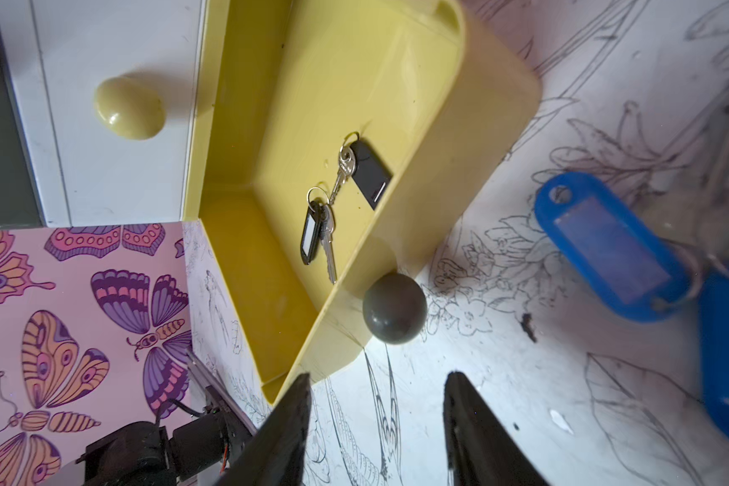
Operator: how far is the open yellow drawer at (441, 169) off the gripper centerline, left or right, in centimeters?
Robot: 1.9 right
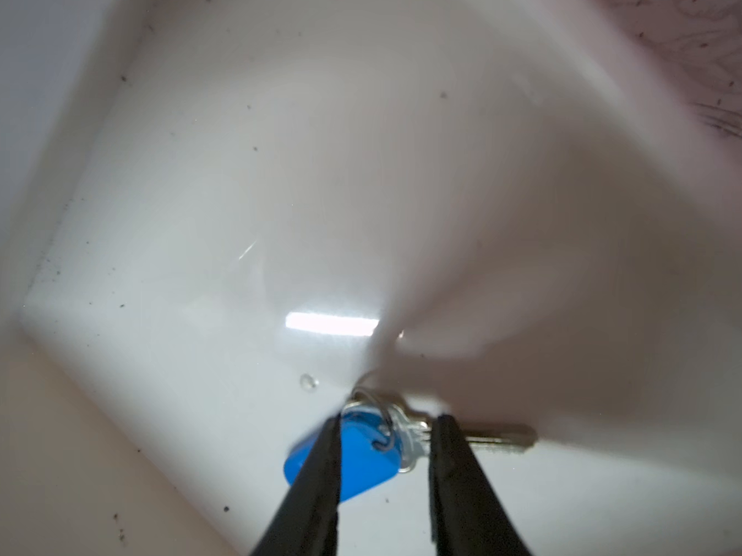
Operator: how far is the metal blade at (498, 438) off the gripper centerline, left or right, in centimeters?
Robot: 2.9 right
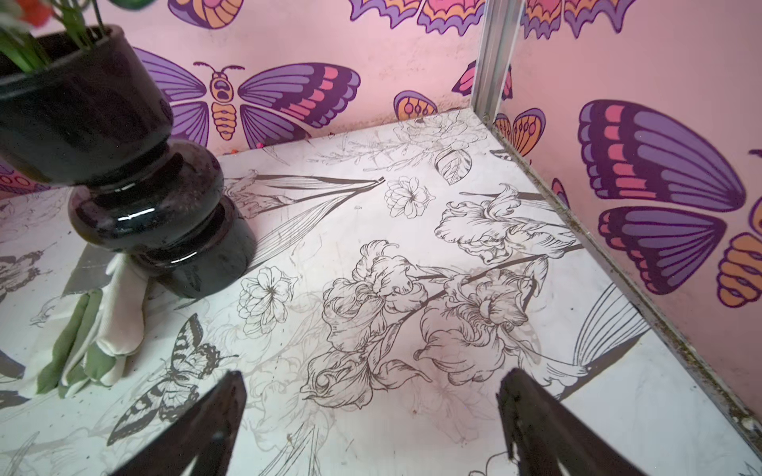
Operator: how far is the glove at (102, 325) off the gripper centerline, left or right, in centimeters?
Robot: 18.8 left
